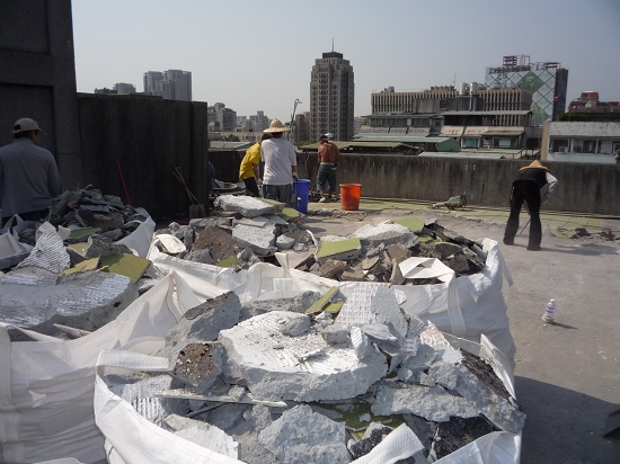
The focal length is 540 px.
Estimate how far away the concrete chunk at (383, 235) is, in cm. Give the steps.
Opposite edges: (349, 236), (415, 235)
Physical size ≈ 38.7 cm
Apparent size = √((415 - 349)² + (236 - 235)²) = 66 px
Depth = focal length · physical size / apparent size = 540 · 38.7 / 66 = 316.6 cm
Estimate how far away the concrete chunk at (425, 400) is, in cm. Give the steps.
Opposite edges: (374, 399), (478, 410)
Physical size ≈ 28.6 cm
Apparent size = √((478 - 374)² + (410 - 399)²) = 105 px
Depth = focal length · physical size / apparent size = 540 · 28.6 / 105 = 147.1 cm
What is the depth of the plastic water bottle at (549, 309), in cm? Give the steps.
Opposite edges: (550, 298), (547, 322)
Physical size ≈ 21.5 cm
Apparent size = √((550 - 547)² + (322 - 298)²) = 24 px
Depth = focal length · physical size / apparent size = 540 · 21.5 / 24 = 483.8 cm
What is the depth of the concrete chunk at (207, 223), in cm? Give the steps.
Opposite edges: (189, 223), (230, 224)
Physical size ≈ 27.9 cm
Apparent size = √((230 - 189)² + (224 - 223)²) = 41 px
Depth = focal length · physical size / apparent size = 540 · 27.9 / 41 = 367.5 cm
